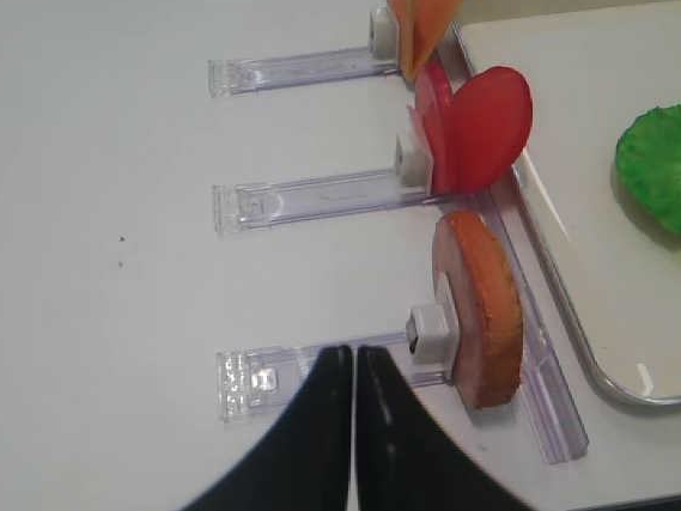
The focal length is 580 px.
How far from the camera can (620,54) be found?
46.5cm

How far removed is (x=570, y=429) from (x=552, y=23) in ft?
1.133

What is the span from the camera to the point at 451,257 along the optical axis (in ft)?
0.956

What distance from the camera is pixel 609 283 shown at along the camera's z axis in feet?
1.174

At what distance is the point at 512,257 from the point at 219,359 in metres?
0.189

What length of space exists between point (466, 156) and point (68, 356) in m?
0.265

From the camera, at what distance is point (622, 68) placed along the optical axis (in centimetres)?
45.6

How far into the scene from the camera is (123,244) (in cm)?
39.1

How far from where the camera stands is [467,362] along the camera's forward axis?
0.956ft

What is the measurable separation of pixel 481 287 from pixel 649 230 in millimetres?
178

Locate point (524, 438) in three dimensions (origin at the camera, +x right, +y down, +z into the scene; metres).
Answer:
(0.097, 0.096, 0.312)

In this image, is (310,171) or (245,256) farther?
(310,171)

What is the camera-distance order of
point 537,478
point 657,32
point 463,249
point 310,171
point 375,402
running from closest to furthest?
point 375,402 < point 463,249 < point 537,478 < point 310,171 < point 657,32

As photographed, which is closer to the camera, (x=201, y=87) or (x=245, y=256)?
(x=245, y=256)

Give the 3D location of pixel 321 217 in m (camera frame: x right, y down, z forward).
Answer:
(-0.013, -0.026, 0.396)

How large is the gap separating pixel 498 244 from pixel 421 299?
0.091m

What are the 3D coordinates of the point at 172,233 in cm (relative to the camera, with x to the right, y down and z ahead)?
(-11.2, -1.4, 39.3)

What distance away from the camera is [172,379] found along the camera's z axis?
1.103 feet

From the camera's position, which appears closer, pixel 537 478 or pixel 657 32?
pixel 537 478

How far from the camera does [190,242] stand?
389 millimetres

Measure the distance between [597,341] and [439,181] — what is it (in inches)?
5.19

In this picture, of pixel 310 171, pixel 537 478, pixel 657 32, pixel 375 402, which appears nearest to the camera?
pixel 375 402

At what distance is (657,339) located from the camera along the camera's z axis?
1.106 ft
